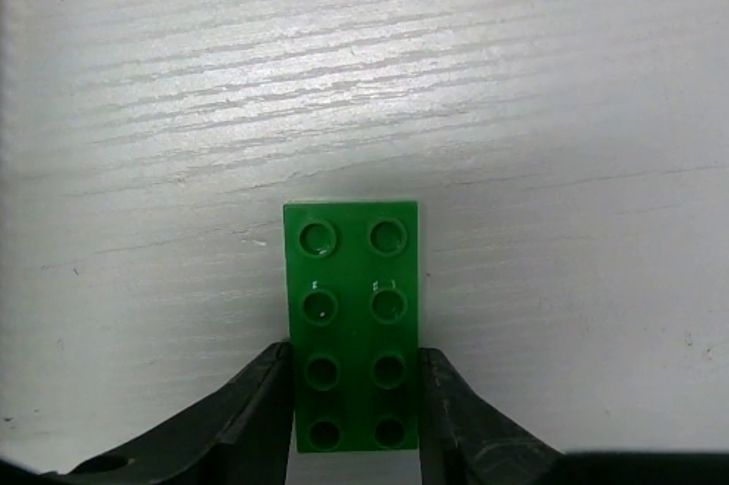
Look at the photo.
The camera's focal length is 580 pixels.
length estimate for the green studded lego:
6.1cm
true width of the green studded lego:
3.1cm
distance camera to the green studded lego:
13.4cm
